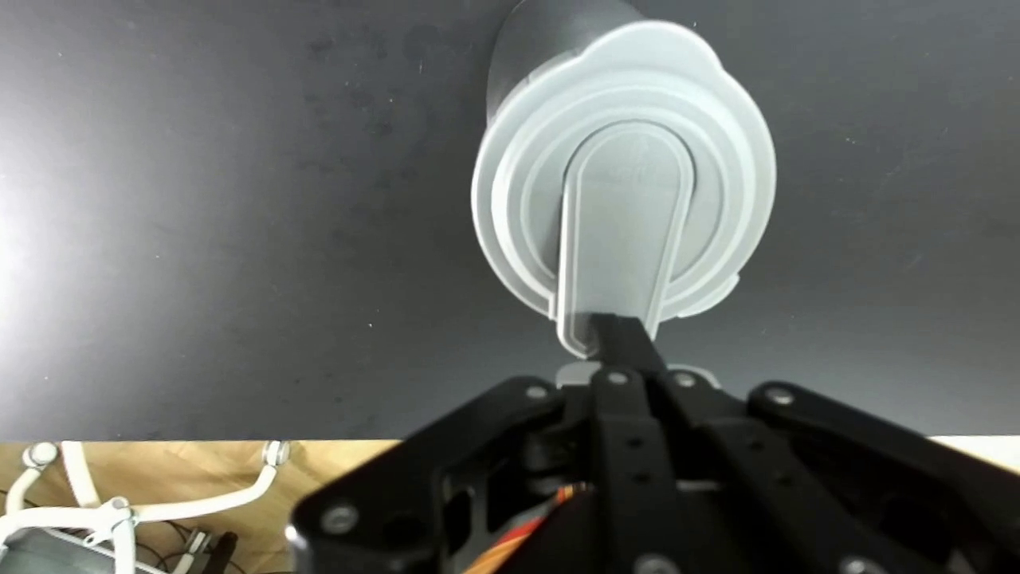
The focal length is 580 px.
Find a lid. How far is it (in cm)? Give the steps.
Position in the image: (625, 182)
Edge pixels: (486, 255), (762, 118)
Span in the image = √((762 - 486)² + (255 - 118)²) = 308 px
Physical span ≈ 8.7 cm
Distance from the camera = focal length · physical span / span in the image = 580 · 8.7 / 308 = 16.4 cm
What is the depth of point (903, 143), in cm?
40.4
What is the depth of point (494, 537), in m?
0.111
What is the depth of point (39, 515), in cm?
113.5
